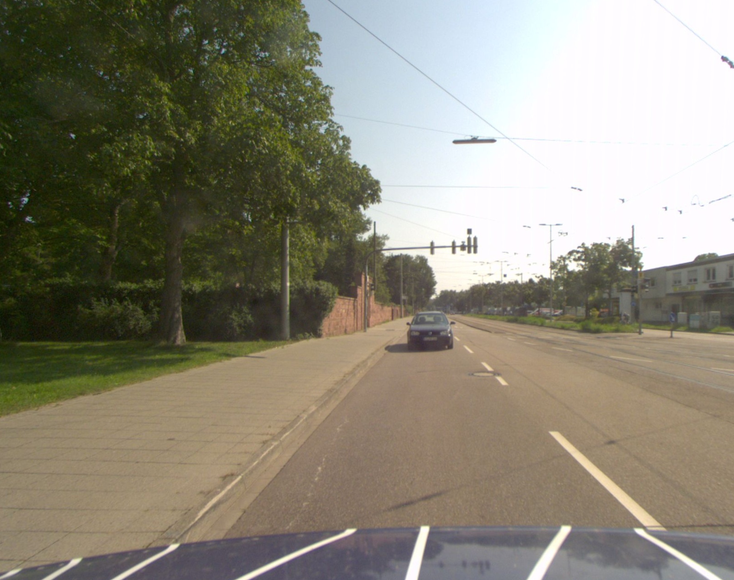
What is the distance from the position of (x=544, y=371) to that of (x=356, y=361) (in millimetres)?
5420

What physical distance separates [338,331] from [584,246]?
4791 centimetres

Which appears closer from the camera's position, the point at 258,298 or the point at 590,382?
the point at 590,382

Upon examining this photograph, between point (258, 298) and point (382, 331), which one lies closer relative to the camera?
point (258, 298)

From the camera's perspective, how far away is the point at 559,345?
16823 millimetres

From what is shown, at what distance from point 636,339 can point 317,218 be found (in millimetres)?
17484

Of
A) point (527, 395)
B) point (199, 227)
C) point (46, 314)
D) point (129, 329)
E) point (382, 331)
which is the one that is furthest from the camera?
point (382, 331)

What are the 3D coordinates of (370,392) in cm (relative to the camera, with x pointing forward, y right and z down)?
(834, 14, 207)

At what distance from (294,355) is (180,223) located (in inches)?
245

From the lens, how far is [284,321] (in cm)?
1746

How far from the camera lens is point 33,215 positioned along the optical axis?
1618 cm

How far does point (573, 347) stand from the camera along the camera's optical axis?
16122 millimetres

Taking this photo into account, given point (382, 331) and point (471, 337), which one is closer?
point (471, 337)

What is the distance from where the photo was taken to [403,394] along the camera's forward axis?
7983mm

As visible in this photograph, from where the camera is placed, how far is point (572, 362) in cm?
1146

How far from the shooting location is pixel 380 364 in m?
12.6

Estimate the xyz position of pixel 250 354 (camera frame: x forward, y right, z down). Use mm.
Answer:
(13459, -3455, 2023)

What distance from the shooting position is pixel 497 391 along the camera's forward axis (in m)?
7.59

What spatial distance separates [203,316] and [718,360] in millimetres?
18784

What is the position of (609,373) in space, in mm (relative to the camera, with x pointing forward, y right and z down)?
(9454, 6036, 2042)

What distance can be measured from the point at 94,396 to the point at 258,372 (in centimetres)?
332

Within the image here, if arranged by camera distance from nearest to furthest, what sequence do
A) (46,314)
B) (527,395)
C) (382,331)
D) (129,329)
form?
(527,395)
(129,329)
(46,314)
(382,331)

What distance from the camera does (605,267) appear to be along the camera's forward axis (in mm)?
48471
